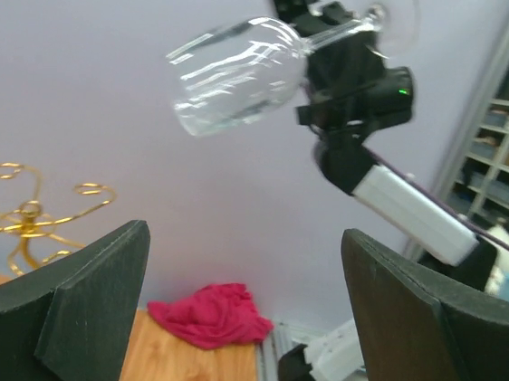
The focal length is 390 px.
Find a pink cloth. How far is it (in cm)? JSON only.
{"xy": [213, 319], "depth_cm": 80.9}
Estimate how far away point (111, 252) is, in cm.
11.0
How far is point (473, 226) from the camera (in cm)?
52.0
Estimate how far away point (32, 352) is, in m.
0.07
